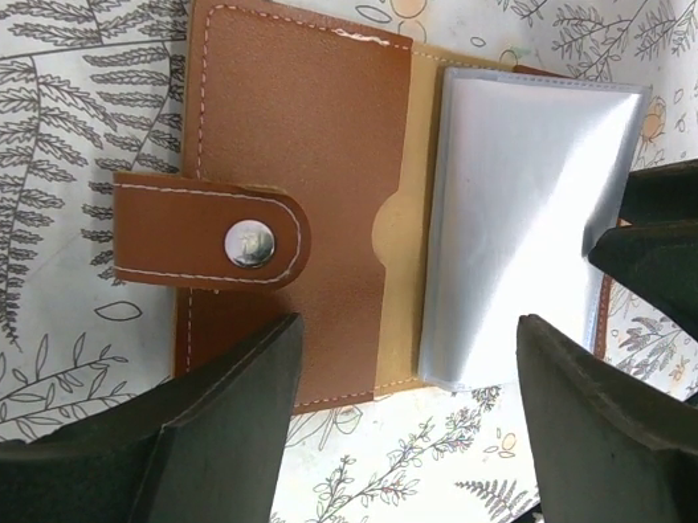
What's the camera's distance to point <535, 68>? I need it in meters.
0.184
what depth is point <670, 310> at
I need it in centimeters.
15.7
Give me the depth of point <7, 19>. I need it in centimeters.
11.3
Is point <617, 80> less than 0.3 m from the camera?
yep
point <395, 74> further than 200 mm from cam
nope
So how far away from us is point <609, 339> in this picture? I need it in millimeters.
239
